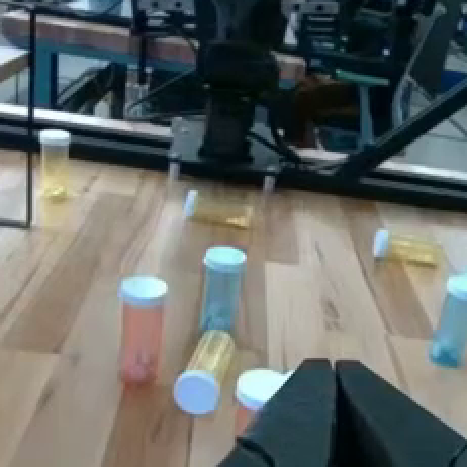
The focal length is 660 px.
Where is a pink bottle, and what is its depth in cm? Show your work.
Pixel: (142, 286)
Opposite edges: (143, 275), (143, 383)
Span in the image = 383 - 275 = 108 px
Physical span: about 6.5 cm
Distance = focal length * physical span / span in the image = 660 * 6.5 / 108 = 39.7 cm
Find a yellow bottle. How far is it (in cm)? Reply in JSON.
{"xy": [407, 249], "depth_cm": 62.0}
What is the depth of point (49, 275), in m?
0.483
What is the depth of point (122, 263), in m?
0.522
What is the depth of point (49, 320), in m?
0.434
